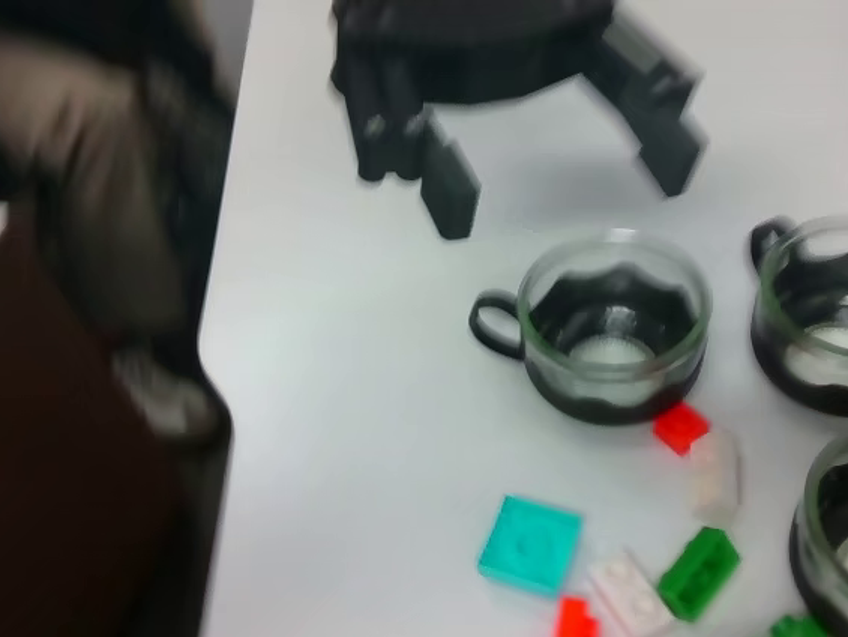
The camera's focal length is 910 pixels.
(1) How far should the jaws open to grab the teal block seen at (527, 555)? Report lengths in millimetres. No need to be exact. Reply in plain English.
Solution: A gripper closing on the teal block seen at (527, 555) needs an opening of about 32 mm.
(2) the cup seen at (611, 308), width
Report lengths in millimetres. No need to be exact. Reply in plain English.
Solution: Edge to edge, the cup seen at (611, 308) spans 80 mm.
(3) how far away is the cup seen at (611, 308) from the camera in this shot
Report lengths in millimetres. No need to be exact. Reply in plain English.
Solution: The estimated depth of the cup seen at (611, 308) from the camera is 405 mm.
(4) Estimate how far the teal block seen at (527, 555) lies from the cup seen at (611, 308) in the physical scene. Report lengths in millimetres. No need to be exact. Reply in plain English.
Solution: distance from the cup seen at (611, 308) to the teal block seen at (527, 555) is roughly 122 mm
